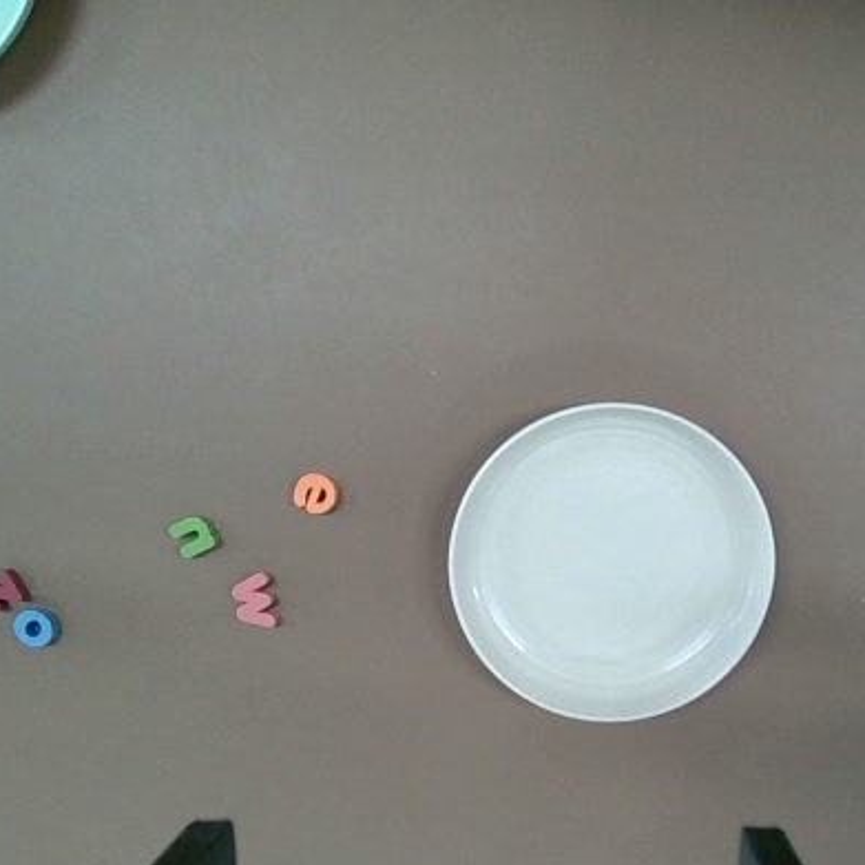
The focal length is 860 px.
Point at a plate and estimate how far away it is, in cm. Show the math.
Position in the image: (613, 558)
Edge pixels: (450, 561), (773, 561)
Apparent size = 773 - 450 = 323 px
Actual size ≈ 19.7 cm
Depth = focal length * actual size / apparent size = 860 * 19.7 / 323 = 52.5 cm
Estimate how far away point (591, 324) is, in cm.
52.1
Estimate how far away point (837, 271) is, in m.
0.513
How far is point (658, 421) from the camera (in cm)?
51.0
